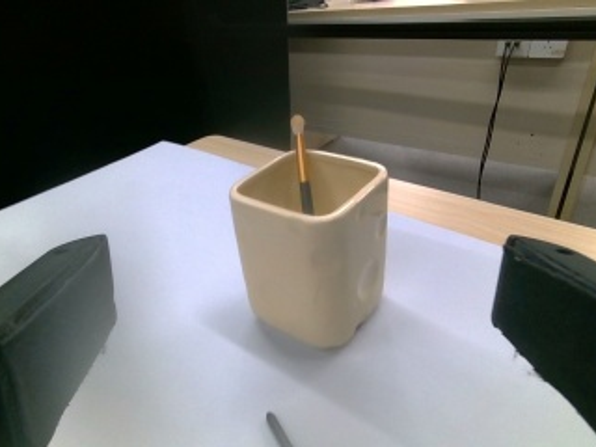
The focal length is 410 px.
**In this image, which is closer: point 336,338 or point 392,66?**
point 336,338

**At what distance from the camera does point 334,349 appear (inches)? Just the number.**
11.0

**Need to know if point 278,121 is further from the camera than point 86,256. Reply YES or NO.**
YES

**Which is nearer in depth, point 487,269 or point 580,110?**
point 487,269

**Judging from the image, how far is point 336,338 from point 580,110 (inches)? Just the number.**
50.9

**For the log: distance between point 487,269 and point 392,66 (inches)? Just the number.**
50.5

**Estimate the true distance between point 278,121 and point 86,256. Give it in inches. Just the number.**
55.4

